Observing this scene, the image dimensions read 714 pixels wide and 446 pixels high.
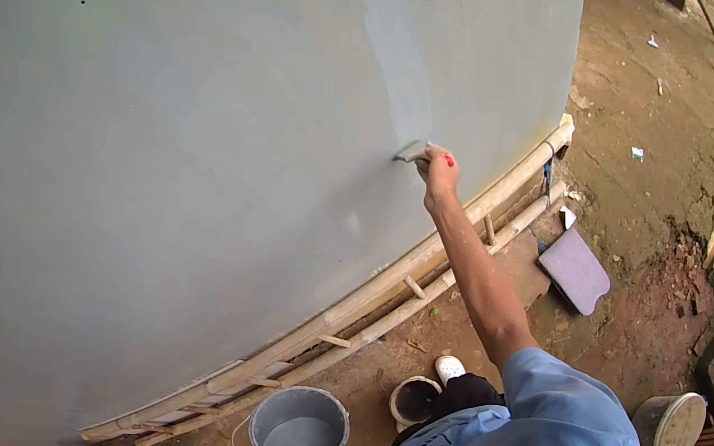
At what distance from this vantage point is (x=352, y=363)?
5.233 ft

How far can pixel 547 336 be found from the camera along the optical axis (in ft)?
4.589

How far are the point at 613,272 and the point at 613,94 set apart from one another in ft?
4.001

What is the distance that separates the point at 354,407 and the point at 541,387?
4.791 feet

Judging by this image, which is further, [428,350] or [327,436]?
[428,350]

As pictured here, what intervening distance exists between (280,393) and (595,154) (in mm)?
2064

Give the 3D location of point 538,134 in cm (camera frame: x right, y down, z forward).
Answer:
(72.4, -32.0, 118.0)

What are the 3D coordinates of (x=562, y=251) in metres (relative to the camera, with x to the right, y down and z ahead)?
(1.012, 0.161, 1.461)

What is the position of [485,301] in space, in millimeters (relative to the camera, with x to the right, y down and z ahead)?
(192, 117, 478)

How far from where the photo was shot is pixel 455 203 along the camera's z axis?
55.5 centimetres

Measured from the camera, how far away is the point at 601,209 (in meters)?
1.592

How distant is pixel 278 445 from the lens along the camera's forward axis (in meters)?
0.670

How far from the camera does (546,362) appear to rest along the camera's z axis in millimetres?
330

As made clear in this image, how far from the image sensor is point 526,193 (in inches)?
66.98

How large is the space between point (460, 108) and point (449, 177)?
11.29 inches

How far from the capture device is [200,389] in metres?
1.241

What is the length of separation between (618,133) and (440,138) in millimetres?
1749

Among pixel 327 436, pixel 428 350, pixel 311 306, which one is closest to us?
pixel 327 436

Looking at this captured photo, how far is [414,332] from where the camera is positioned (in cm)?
159.2

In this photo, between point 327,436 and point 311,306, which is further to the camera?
point 311,306

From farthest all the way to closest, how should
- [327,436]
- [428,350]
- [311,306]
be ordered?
[428,350], [311,306], [327,436]

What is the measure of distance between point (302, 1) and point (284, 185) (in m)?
0.343
